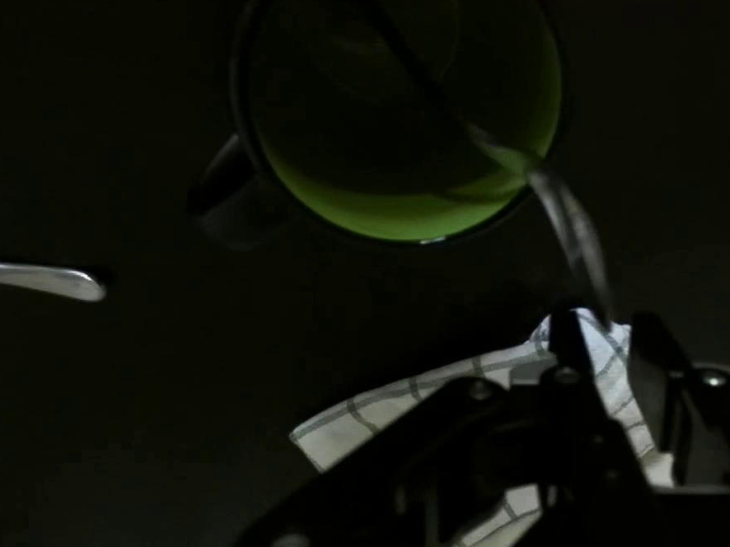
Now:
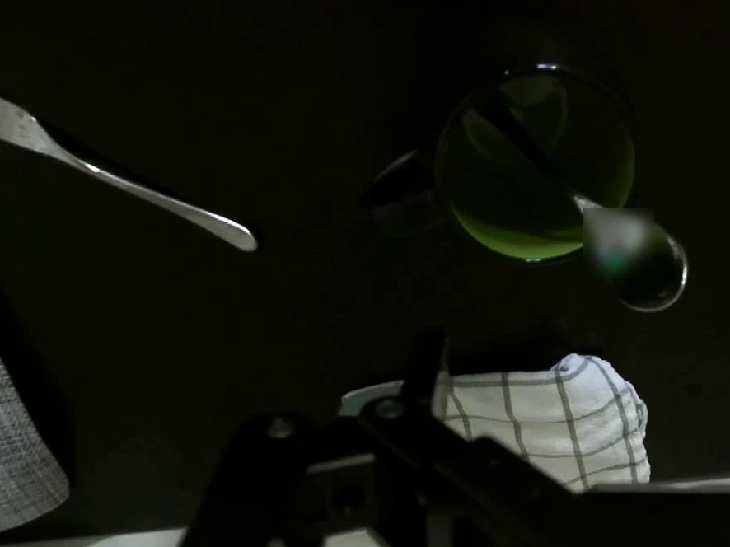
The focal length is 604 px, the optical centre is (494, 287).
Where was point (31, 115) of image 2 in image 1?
out of view
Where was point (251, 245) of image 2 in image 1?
[97, 293]
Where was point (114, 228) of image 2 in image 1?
out of view
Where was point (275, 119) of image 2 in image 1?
[54, 118]
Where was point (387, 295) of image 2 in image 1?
[302, 304]
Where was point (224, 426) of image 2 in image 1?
[165, 500]
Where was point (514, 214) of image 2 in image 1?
[412, 171]
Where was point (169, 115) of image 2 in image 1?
out of view
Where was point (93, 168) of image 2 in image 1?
out of view
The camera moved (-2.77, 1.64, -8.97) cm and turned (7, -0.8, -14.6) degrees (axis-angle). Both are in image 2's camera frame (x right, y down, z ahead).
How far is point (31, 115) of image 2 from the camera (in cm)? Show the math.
Same point in image 1: out of view, so can't triangulate
Depth by eye ≈ 32.2 cm
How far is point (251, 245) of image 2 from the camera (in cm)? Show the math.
Same point in image 1: (97, 293)
Lens distortion: small
With the camera's turn undone = (97, 293) rotated by (-7, 0.8, 14.6) degrees = (111, 267)
Disparity in x = 111 - 251 = -140 px
Pixels from centre = 111 - 494 = -383 px
Depth = (focal length · move right - pixels from centre · move ahead) / disparity = (604 · (-2.77) - (-383) · (-8.97)) / (-140) = (-1673.08 - 3435.51) / (-140) = -5108.59 / (-140) = 36.5 cm
